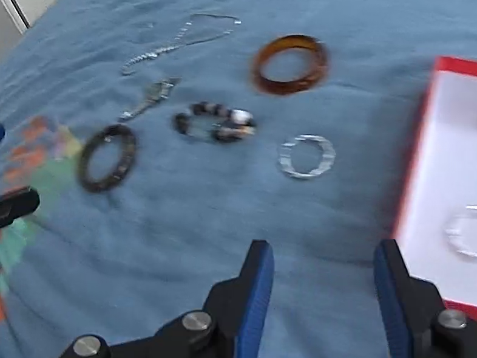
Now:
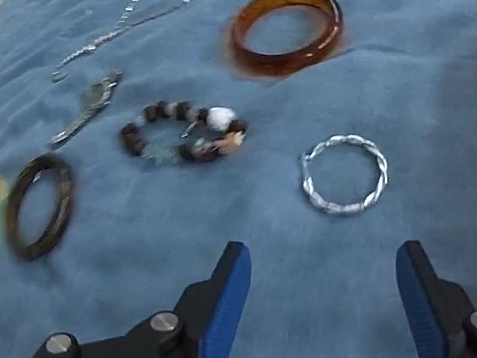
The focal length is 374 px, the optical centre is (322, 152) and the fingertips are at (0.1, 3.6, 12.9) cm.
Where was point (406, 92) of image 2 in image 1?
[353, 114]
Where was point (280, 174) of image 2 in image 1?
[269, 152]
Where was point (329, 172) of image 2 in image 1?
[298, 154]
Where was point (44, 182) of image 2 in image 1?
[113, 143]
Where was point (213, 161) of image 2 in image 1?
[231, 142]
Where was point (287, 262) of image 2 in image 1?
[264, 199]
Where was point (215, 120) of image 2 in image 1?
[237, 117]
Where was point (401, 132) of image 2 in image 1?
[343, 137]
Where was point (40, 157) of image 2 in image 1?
[111, 126]
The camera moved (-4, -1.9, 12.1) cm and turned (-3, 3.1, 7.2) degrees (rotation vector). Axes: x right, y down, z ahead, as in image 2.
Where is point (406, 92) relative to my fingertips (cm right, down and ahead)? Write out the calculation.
Match in image 1: (353, 114)
Lens distortion: small
Without the rotation = (353, 114) rotated by (3, -3.1, -7.2) degrees = (327, 92)
Shift in x = 327 - 406 = -79 px
Pixels from centre = 327 - 322 = 5 px
Depth = (focal length * move right - pixels from centre * move ahead) / shift = (374 * (-4) - 5 * 12.1) / (-79) = (-1496 - 60.5) / (-79) = -1556.5 / (-79) = 19.7 cm
Right of the camera = (x - centre x) * depth / focal length = (406 - 322) * 19.7 / 374 = 4.4 cm
Down from the camera = (y - centre y) * depth / focal length = (92 - 152) * 19.7 / 374 = -3.2 cm
Offset = (right, down, depth) - fingertips = (4.4, -3.2, 19.7) - (0.1, 3.6, 12.9) = (4.3, -6.8, 6.8) cm
Would the fingertips close on that exact spot? no
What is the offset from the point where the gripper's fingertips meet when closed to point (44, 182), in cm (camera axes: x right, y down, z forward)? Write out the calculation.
Match in image 1: (113, 143)
Lens distortion: too large to triangulate
Depth by eye ≈ 21.0 cm
Right of the camera ≈ -19.7 cm
Down from the camera ≈ 2.1 cm
Offset = (right, down, depth) - fingertips = (-19.7, 2.1, 21.0) - (0.1, 3.6, 12.9) = (-19.8, -1.5, 8.1) cm
Would the fingertips close on that exact spot? no
